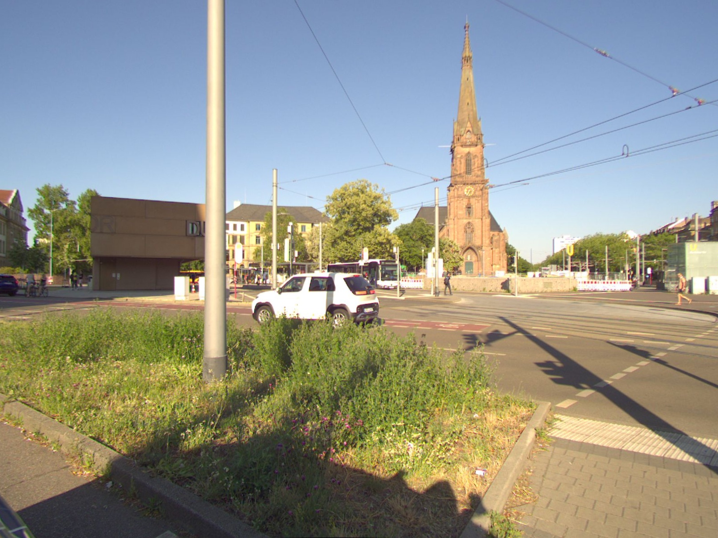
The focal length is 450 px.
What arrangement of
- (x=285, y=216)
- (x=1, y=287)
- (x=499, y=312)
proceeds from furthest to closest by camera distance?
(x=1, y=287) → (x=285, y=216) → (x=499, y=312)

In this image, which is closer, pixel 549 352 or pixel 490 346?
pixel 549 352

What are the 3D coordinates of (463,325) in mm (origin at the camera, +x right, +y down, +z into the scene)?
(3172, 1685, 13853)

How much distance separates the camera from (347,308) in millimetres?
11575

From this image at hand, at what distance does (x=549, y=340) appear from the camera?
35.2 ft

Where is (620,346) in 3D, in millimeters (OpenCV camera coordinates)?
(5571, 1603, 9871)

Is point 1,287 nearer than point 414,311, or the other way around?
point 414,311

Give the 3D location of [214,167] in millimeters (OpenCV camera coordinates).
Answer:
(-1844, -1264, 5620)

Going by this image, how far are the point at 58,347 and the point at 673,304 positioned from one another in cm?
2961

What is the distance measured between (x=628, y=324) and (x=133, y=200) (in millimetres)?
35538

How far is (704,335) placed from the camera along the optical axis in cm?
1187

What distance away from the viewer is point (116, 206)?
35.6 metres

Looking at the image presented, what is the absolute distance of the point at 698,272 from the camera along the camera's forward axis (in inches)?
1497

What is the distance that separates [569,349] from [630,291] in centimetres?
4683

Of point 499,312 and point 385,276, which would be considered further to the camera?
point 385,276

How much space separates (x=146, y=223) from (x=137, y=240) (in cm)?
164

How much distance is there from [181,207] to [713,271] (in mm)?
44395

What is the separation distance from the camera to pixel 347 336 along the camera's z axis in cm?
1140

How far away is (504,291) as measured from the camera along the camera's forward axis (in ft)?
137

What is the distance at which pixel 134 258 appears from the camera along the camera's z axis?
1444 inches

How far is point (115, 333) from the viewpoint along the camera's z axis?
828cm

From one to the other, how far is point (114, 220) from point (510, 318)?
1266 inches

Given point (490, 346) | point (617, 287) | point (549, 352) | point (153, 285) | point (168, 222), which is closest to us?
point (549, 352)
